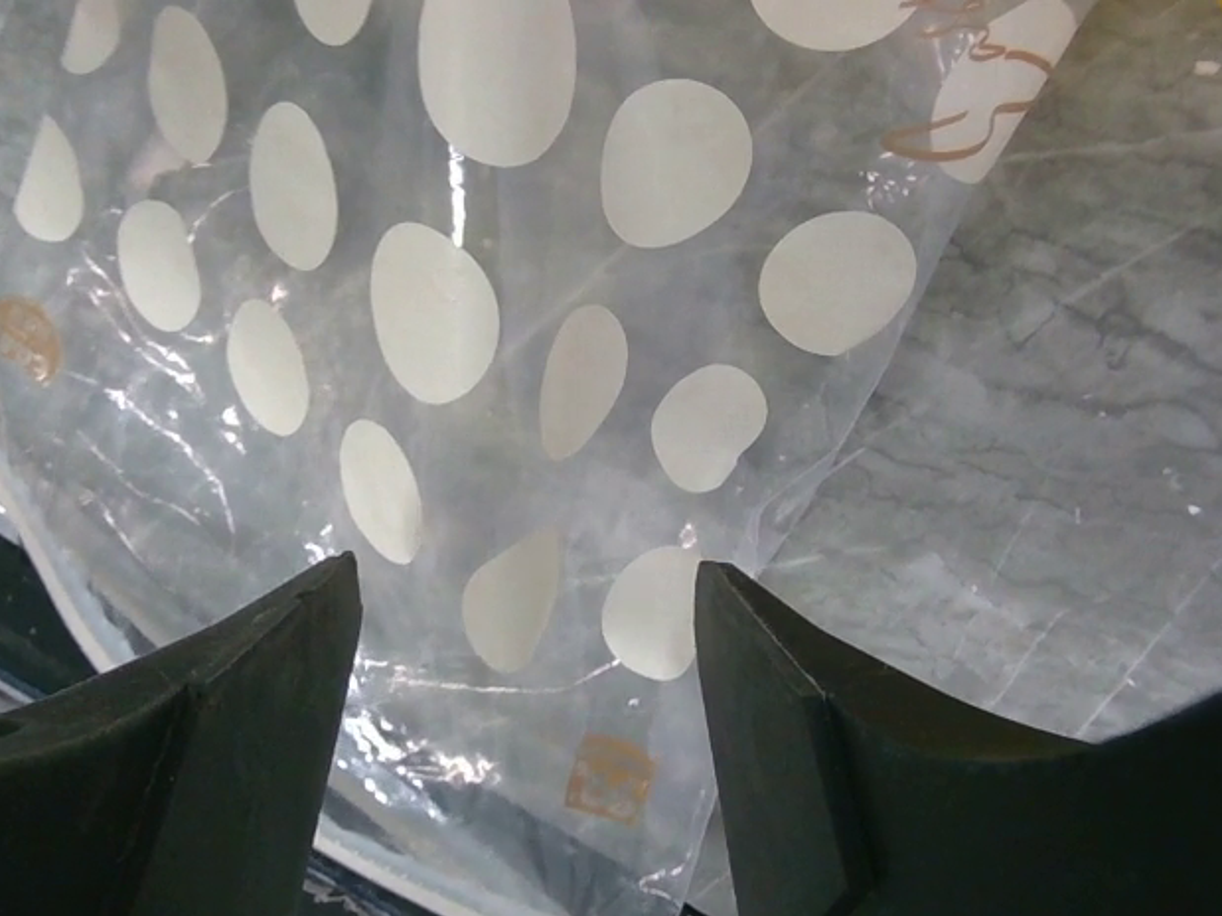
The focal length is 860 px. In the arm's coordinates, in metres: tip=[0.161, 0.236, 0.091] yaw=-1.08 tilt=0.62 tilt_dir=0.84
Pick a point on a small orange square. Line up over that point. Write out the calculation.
Small orange square: pixel (611, 778)
Spot straight below the gripper: (552, 541)
Offset right in the picture ≈ 0.009 m
Offset up in the picture ≈ -0.063 m
Picture right, in the arm's axes = (cos(yaw), sin(yaw)) = (cos(-1.08), sin(-1.08)) = (0.471, -0.882)
Picture up, in the arm's axes = (-sin(yaw), cos(yaw)) = (0.882, 0.471)
Move = offset right * picture right + offset up * picture up = 0.009 * (0.471, -0.882) + (-0.063) * (0.882, 0.471) = (-0.051, -0.038) m
Target = tip + move = (0.161, 0.236) + (-0.051, -0.038) = (0.110, 0.198) m
Distance to move = sqrt((-0.051)^2 + (-0.038)^2) = 0.064 m
Lined up before the move (within 0.02 m)? 0.064 >= 0.02, so no
